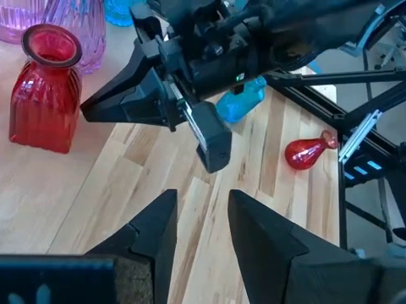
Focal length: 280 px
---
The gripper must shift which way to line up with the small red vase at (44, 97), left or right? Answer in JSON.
{"answer": "left"}
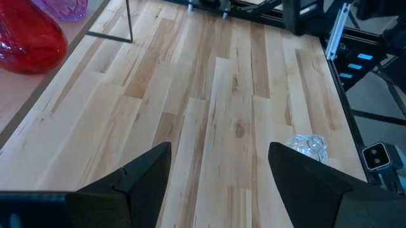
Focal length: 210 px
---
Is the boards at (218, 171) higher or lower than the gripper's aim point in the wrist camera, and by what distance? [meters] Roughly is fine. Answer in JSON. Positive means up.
{"up_m": -0.15}
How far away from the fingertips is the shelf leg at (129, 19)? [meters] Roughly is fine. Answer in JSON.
{"answer_m": 0.43}
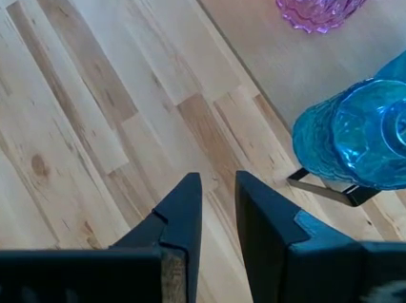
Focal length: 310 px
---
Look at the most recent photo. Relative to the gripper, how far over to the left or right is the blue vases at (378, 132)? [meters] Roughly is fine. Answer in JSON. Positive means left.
{"left_m": -0.08}
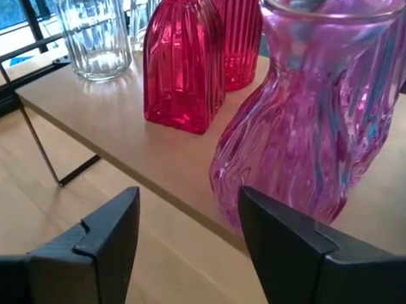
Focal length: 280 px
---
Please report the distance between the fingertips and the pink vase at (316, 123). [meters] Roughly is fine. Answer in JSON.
{"answer_m": 0.06}
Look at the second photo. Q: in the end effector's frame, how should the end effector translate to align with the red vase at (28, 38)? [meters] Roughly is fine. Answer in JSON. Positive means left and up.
{"left_m": 0.18, "up_m": 0.06}
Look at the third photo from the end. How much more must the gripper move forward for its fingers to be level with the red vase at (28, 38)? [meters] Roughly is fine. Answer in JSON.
{"answer_m": 0.11}
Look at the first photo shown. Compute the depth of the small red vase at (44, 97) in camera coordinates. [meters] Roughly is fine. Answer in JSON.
{"answer_m": 0.20}
